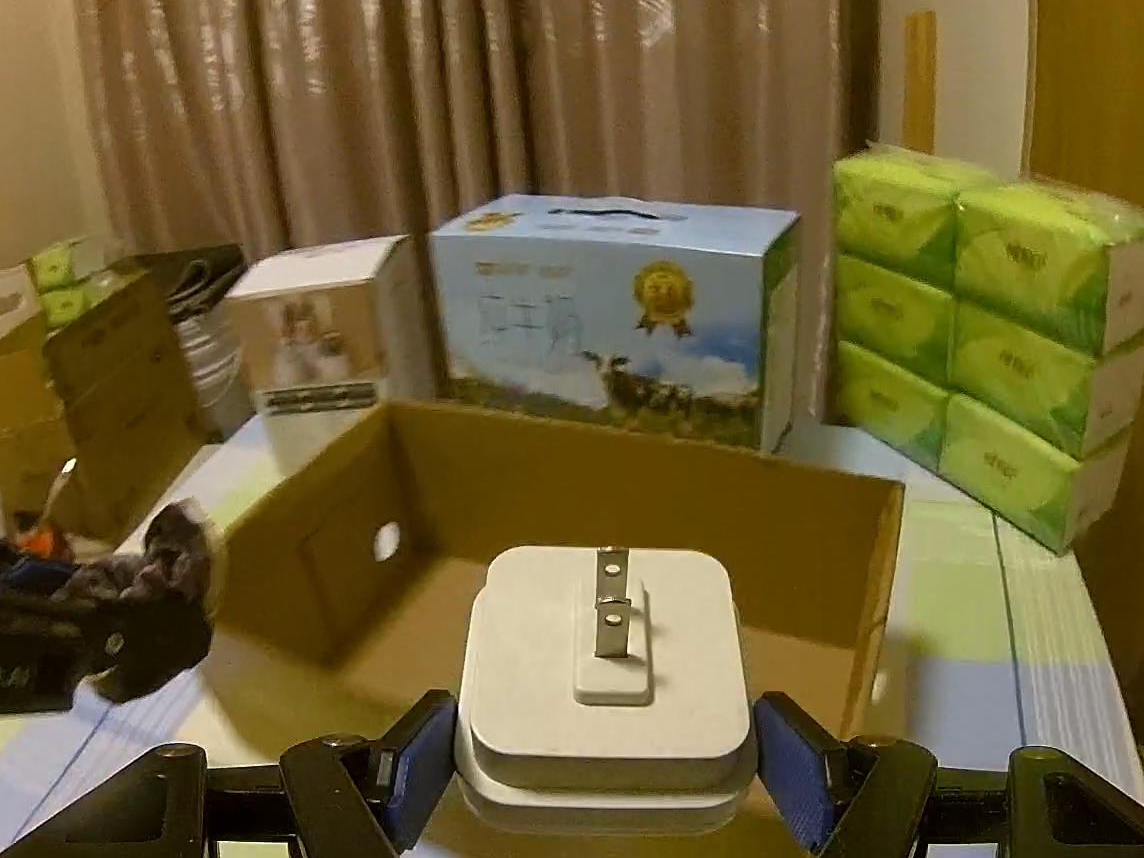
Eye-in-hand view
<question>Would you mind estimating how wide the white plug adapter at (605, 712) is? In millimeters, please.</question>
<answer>Just about 48mm.</answer>
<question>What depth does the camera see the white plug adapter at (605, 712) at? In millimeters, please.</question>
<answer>The white plug adapter at (605, 712) sits about 118mm away.</answer>
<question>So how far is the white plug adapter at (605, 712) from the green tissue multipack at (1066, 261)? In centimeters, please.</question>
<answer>Roughly 44.1cm in a straight line.</answer>
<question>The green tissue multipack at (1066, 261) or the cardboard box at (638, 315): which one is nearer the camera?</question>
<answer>The green tissue multipack is closer to the camera.</answer>
